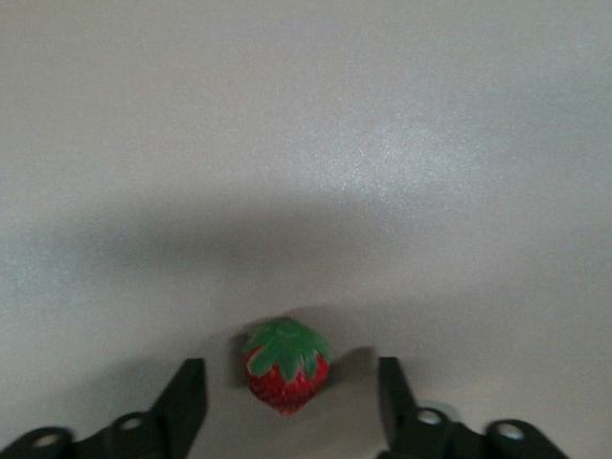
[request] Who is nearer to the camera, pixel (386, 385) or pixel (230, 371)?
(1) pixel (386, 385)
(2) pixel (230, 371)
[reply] (1)
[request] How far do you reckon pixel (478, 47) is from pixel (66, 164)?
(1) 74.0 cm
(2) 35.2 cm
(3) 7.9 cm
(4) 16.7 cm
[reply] (4)
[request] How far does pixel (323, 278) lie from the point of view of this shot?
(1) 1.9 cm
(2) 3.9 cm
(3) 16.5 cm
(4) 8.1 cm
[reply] (3)
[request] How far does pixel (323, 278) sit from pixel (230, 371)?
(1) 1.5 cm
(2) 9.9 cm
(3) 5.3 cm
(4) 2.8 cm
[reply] (3)
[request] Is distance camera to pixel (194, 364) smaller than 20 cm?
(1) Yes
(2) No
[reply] (1)
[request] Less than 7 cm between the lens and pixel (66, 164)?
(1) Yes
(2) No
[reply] (2)
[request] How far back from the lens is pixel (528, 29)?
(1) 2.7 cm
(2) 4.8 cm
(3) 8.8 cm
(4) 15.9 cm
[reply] (4)
